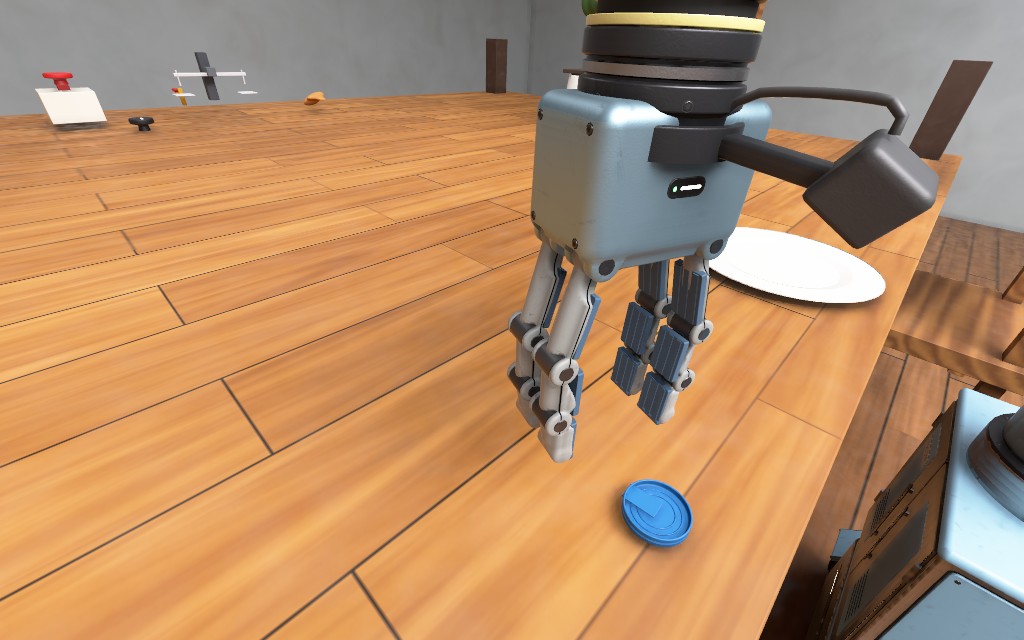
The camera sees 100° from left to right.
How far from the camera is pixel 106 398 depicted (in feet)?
1.218

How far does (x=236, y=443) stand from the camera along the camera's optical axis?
33.7cm

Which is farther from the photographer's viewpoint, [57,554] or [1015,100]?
[1015,100]

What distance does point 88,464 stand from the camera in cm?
31.5

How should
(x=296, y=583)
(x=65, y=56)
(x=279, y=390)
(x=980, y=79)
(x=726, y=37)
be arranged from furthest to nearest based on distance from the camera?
(x=65, y=56) > (x=980, y=79) > (x=279, y=390) > (x=296, y=583) > (x=726, y=37)

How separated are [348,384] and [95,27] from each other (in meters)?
4.234

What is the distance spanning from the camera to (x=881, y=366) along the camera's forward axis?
1768 mm

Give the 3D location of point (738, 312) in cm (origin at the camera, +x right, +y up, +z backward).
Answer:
(28.2, 0.9, -53.8)

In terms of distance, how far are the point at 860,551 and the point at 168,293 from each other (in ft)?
3.845

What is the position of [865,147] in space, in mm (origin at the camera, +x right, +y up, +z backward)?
(98, 48, -119)

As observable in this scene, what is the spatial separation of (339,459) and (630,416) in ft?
0.793

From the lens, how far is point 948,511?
52.1cm

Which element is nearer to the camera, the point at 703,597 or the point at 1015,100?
the point at 703,597

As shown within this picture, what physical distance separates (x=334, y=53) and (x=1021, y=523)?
501.9cm

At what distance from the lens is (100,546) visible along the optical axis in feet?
0.874

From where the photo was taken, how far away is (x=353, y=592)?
25.0 cm

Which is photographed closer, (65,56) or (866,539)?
(866,539)

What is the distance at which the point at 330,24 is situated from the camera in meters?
3.930

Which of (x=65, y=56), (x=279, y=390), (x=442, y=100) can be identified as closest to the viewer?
(x=279, y=390)

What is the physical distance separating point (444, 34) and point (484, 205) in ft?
16.148

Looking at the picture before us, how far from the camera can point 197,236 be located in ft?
2.180

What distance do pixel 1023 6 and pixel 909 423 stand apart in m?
3.486

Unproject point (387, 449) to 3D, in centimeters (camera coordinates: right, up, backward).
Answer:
(-9.8, -10.1, -33.8)
